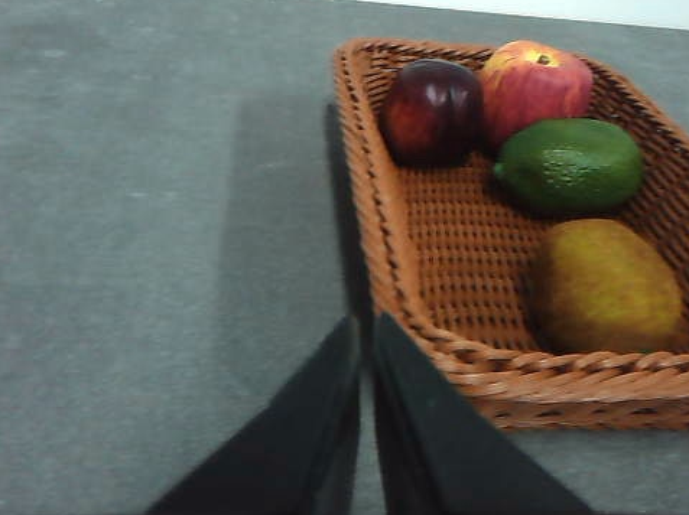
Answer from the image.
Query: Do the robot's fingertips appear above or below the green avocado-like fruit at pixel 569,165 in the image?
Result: Below.
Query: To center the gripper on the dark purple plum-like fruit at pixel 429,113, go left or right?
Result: Right.
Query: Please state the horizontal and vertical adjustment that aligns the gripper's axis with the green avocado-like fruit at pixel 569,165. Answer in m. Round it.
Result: Right 0.11 m / down 0.04 m.
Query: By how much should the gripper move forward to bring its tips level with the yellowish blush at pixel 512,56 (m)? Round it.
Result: ~0.29 m.
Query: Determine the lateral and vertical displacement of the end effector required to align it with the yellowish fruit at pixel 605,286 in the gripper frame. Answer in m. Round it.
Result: Right 0.09 m / down 0.06 m.
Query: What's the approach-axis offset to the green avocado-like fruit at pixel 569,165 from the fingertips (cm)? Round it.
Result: ~22 cm.
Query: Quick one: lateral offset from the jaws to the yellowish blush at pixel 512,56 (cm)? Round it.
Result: Right 9 cm.
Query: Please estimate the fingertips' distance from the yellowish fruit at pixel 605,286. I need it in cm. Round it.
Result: ~17 cm.
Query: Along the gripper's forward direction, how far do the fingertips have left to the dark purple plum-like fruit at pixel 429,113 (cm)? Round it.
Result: ~26 cm.
